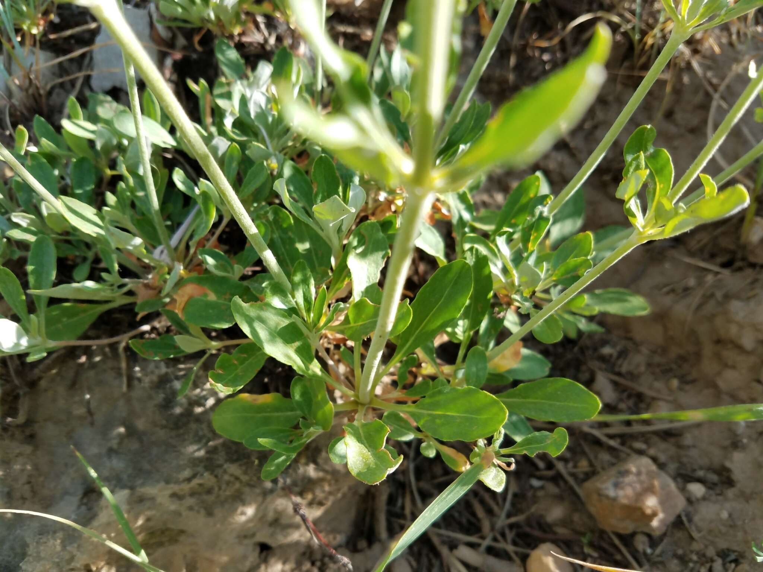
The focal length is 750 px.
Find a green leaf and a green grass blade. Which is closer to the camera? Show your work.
Green leaf: at (538, 114), depth: about 11.6 cm
Green grass blade: at (116, 511), depth: about 23.1 cm
Depths: 11.6 < 23.1
Answer: green leaf
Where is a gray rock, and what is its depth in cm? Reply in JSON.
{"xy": [115, 53], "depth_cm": 31.9}
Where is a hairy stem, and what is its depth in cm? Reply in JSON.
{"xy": [145, 157], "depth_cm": 23.7}
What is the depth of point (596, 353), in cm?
35.8
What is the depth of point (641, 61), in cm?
36.8
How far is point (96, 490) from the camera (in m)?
0.263
